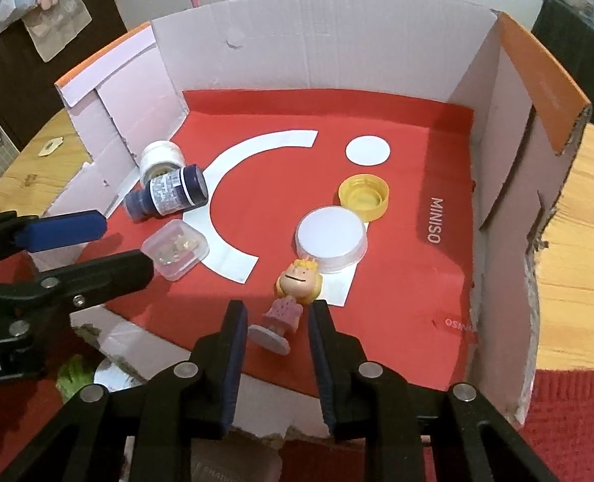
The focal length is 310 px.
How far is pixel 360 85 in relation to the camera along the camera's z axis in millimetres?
212

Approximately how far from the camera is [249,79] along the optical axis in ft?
0.74

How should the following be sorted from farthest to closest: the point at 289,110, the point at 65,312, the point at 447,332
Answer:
the point at 289,110
the point at 447,332
the point at 65,312

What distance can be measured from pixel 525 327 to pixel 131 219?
24.9cm

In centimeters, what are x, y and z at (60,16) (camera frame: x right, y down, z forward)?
(-101.2, -99.4, 79.6)

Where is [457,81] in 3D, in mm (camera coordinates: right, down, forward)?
(115, -111, 179)

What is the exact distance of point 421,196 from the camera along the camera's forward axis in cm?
18.6

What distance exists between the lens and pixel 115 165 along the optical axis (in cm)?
22.2

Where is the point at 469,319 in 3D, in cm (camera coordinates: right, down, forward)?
(9.0, 4.0, 14.1)

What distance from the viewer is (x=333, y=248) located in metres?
0.16

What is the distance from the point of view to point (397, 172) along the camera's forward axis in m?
0.20

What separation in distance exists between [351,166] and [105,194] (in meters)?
0.19

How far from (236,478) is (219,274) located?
0.11m

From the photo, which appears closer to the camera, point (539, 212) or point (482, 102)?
point (539, 212)

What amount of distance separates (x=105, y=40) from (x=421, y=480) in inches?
69.94

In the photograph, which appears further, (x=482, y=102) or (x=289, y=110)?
(x=289, y=110)

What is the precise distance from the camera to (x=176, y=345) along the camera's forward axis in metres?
0.15

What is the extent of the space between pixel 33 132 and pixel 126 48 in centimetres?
125.2

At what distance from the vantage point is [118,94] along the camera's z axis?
20.0 centimetres

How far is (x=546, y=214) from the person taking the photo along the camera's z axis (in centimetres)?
9.2

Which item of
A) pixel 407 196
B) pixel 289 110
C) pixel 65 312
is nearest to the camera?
pixel 65 312

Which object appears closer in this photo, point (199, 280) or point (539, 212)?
point (539, 212)

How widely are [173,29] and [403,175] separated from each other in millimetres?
216
